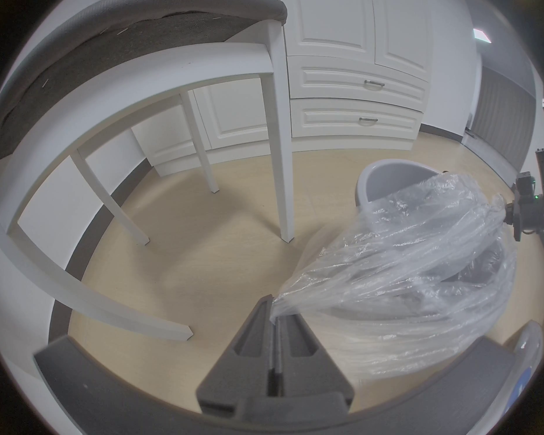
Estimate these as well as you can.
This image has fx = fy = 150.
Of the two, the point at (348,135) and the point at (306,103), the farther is the point at (348,135).
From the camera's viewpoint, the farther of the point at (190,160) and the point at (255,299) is the point at (190,160).
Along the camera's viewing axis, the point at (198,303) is 299mm out.
